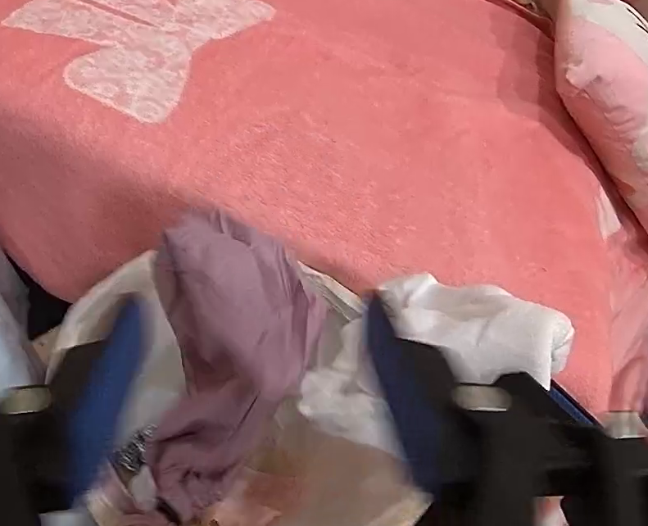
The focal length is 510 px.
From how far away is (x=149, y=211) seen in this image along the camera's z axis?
37.1 centimetres

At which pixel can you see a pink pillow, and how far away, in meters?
(638, 129), 0.516 meters

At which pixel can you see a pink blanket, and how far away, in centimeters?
[286, 97], 44.8 centimeters

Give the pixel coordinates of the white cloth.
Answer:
(474, 326)

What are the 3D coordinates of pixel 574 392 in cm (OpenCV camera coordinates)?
(21.5, 11.8, 38.6)

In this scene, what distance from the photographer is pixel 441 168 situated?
458 millimetres

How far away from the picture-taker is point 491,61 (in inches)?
24.65

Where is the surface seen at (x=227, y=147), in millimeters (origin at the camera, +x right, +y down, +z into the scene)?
(-76, -91, 385)

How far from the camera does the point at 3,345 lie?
27.6 cm

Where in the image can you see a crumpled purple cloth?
[237,351]

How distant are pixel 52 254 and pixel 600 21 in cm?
70.9

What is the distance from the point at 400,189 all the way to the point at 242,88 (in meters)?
0.170

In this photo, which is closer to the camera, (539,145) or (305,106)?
(305,106)

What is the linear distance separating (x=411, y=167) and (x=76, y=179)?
0.958ft

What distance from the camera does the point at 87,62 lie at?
0.376m

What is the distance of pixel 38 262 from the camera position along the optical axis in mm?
455

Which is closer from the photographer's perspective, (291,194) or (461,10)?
(291,194)

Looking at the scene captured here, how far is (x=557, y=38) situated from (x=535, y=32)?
195 mm

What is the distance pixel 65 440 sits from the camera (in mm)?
79

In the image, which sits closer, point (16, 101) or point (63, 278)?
point (16, 101)

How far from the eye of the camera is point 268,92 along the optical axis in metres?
0.443
